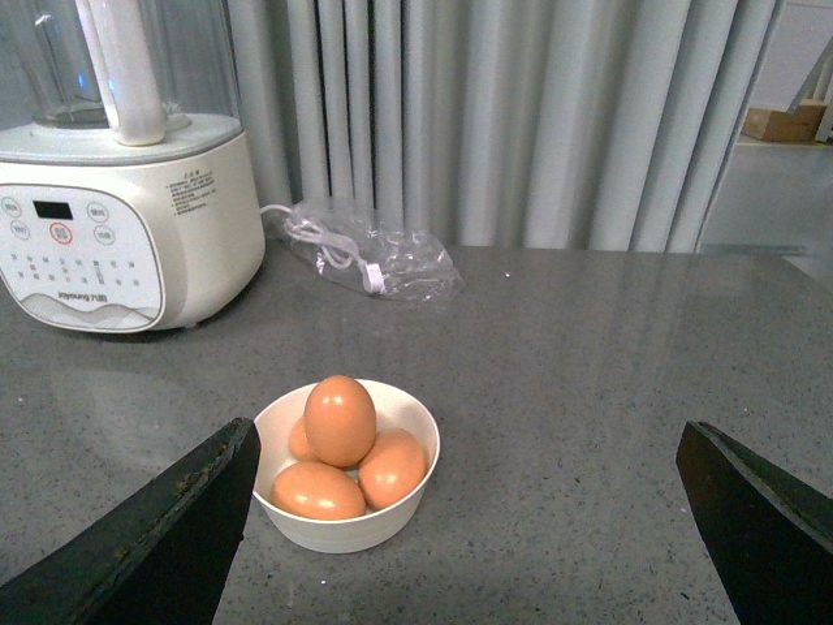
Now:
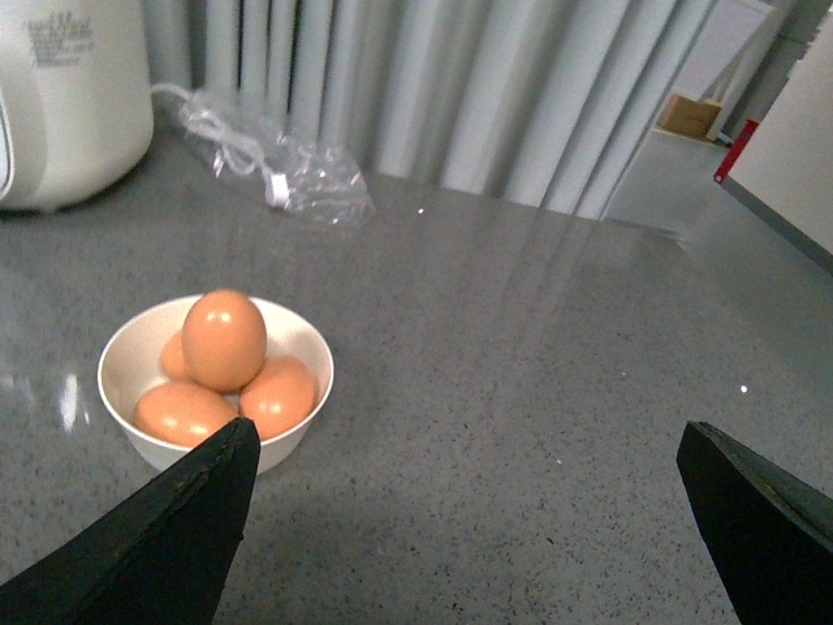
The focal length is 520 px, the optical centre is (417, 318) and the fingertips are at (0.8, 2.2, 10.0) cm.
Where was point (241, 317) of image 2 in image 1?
[351, 397]
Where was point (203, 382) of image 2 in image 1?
[326, 460]
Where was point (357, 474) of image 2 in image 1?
[474, 537]
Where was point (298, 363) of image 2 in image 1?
[407, 434]
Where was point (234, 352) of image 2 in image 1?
[349, 430]
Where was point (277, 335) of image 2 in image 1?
[385, 410]
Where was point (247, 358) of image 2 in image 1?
[361, 434]
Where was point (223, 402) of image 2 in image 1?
[344, 477]
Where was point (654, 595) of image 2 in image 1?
out of view
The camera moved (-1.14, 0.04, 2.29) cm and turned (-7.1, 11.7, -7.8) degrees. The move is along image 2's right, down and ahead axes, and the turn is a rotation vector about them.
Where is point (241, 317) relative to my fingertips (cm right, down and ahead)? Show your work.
Same point in image 1: (351, 397)
Lens distortion: small
Without the rotation = (351, 397) rotated by (7.1, -11.7, 7.8) degrees = (234, 317)
Shift in x = 234 − 241 = -7 px, too small to triangulate
Estimated depth ≈ 26.3 cm
Right of the camera = (x − centre x) × depth ÷ focal length = (241 − 417) × 26.3 ÷ 520 = -8.9 cm
Down from the camera = (y − centre y) × depth ÷ focal length = (317 − 318) × 26.3 ÷ 520 = -0.1 cm
Offset = (right, down, depth) − fingertips = (-8.9, -0.1, 26.3) − (0.8, 2.2, 10.0) = (-9.7, -2.3, 16.3) cm
Would the fingertips close on that exact spot? no
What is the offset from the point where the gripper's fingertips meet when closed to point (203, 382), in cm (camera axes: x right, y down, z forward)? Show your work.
Same point in image 1: (326, 460)
Lens distortion: small
Without the rotation = (326, 460) rotated by (7.1, -11.7, 7.8) degrees = (200, 378)
Shift in y = 378 − 382 = -4 px, too small to triangulate
Estimated depth ≈ 27.0 cm
Right of the camera = (x − centre x) × depth ÷ focal length = (203 − 417) × 27.0 ÷ 520 = -11.1 cm
Down from the camera = (y − centre y) × depth ÷ focal length = (382 − 318) × 27.0 ÷ 520 = 3.3 cm
Offset = (right, down, depth) − fingertips = (-11.1, 3.3, 27.0) − (0.8, 2.2, 10.0) = (-11.9, 1.1, 17.0) cm
Would the fingertips close on that exact spot? no
